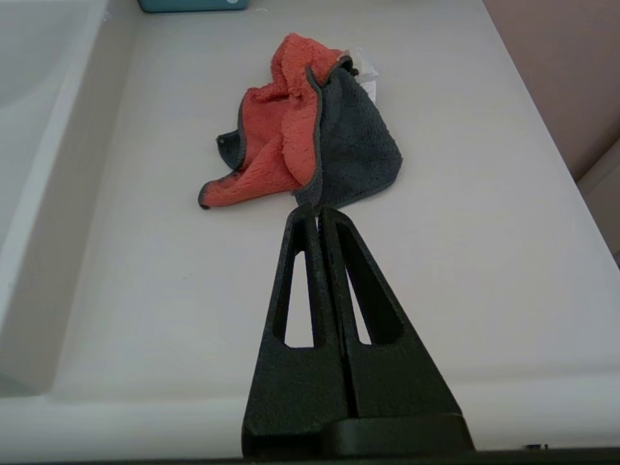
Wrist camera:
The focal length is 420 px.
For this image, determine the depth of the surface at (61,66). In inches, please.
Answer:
15.5
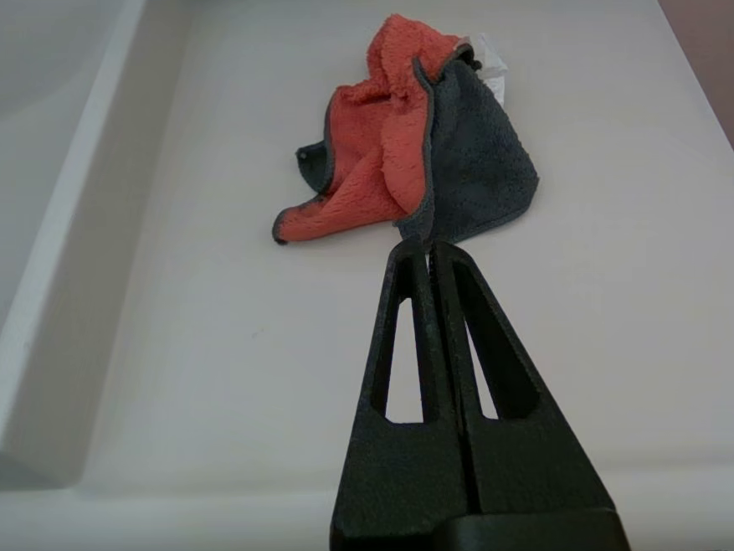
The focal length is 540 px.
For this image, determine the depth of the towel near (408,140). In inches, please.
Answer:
11.9
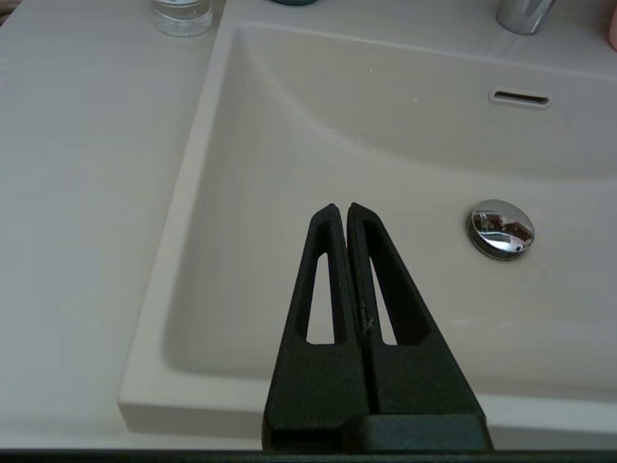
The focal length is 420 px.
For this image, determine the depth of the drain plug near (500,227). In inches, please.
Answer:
17.2
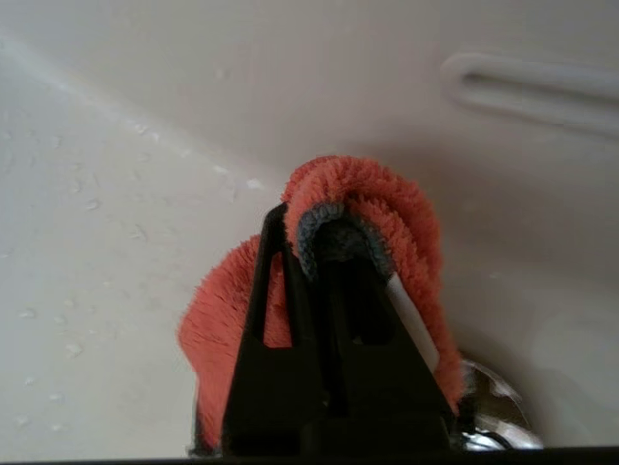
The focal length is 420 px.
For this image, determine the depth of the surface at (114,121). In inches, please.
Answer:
8.4
